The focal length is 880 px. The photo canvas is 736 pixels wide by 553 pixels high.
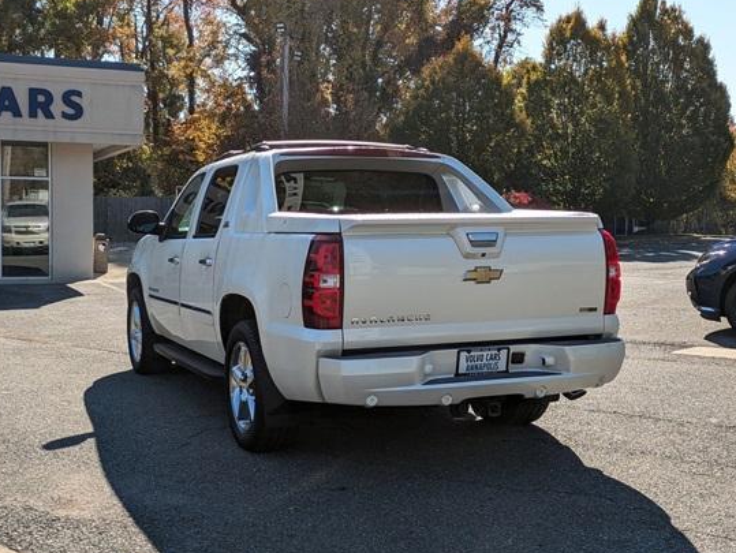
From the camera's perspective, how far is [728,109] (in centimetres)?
4115

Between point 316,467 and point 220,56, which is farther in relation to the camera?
point 220,56

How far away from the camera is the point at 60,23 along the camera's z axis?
36.1 metres

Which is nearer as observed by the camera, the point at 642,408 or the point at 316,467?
the point at 316,467

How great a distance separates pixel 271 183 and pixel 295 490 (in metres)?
2.02

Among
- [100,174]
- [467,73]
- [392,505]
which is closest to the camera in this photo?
[392,505]

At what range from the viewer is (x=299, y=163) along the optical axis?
20.6 feet

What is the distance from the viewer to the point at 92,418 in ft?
21.0

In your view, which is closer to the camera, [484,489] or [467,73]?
[484,489]

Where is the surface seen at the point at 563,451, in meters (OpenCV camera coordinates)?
(1.23, 1.10, 5.51)

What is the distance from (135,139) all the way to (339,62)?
1956 centimetres

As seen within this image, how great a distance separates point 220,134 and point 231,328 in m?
34.5

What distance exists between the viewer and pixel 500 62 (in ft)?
148

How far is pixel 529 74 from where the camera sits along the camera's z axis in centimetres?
3847

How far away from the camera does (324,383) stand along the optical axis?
4.62 meters

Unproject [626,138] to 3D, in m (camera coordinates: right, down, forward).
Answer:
(10.93, -5.84, 36.92)

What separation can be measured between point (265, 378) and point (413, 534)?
4.67 feet

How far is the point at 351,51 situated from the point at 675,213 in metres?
17.8

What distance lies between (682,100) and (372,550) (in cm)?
4083

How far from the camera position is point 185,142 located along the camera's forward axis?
41.5m

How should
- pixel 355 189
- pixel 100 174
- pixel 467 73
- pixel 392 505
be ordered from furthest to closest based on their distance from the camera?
pixel 100 174 → pixel 467 73 → pixel 355 189 → pixel 392 505

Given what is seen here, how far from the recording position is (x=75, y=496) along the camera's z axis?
4676mm

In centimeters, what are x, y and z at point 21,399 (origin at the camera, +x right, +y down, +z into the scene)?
(-276, 98, 700)
